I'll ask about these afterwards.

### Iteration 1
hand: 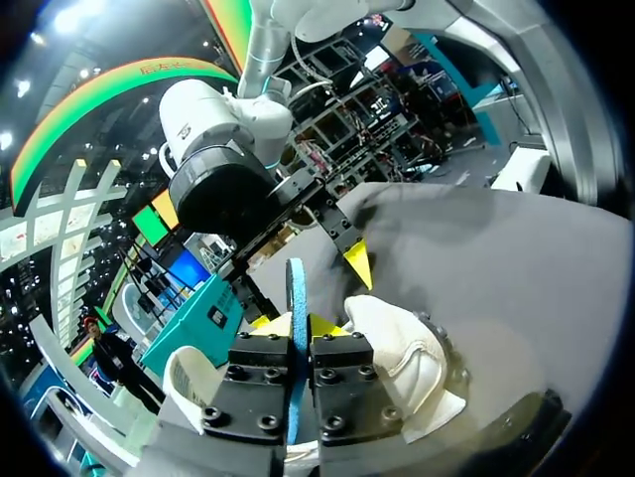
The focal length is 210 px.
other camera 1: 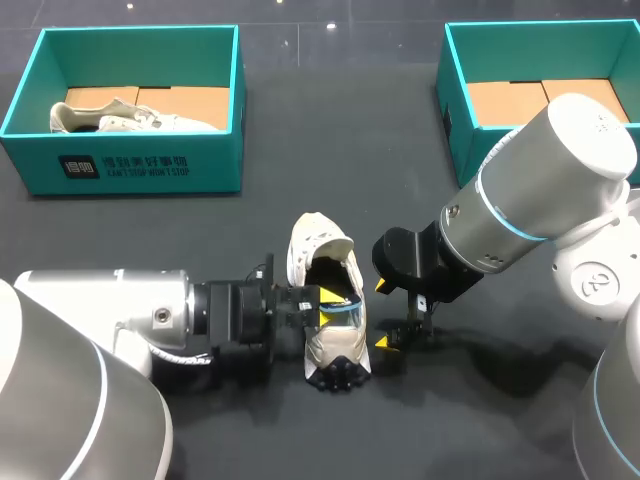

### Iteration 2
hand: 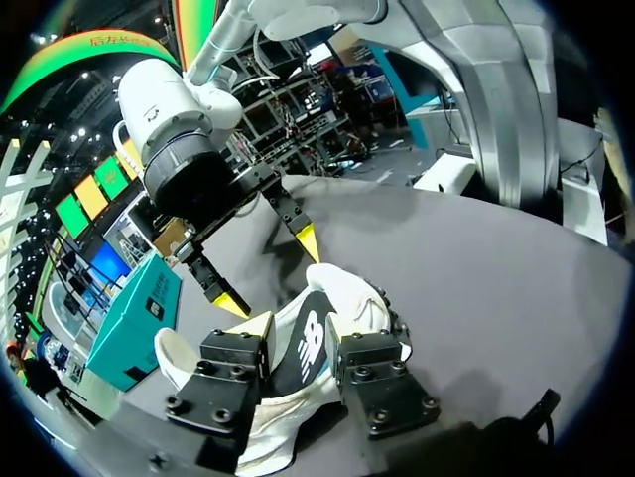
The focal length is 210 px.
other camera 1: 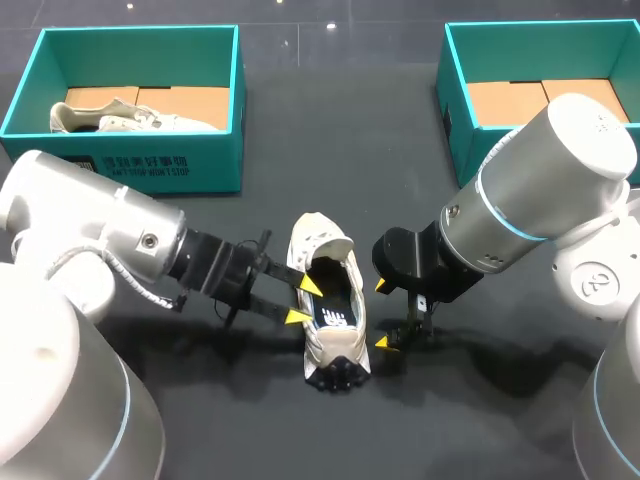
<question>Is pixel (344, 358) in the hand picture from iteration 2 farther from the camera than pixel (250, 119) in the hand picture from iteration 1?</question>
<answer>no</answer>
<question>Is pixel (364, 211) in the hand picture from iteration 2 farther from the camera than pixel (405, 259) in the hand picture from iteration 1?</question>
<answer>yes</answer>
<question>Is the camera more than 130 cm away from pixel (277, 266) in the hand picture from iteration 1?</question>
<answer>no</answer>
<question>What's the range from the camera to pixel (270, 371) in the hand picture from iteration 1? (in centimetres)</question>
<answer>6.9 cm</answer>
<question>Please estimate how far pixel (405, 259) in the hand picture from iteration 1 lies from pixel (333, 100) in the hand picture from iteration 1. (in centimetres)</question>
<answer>236.7 cm</answer>
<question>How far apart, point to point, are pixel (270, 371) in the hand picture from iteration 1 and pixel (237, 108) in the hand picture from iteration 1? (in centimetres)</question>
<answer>32.0 cm</answer>
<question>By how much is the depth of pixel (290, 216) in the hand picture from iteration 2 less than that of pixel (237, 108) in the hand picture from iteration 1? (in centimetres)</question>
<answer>5.6 cm</answer>
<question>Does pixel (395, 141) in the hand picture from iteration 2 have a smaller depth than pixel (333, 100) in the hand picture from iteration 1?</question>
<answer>no</answer>
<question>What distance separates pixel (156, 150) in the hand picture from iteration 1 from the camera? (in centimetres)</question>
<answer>457.0 cm</answer>
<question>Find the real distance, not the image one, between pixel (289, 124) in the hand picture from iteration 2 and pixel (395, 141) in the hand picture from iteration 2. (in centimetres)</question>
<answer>161.4 cm</answer>
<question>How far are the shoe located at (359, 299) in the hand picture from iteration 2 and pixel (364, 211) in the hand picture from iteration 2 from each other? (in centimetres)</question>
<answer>28.5 cm</answer>
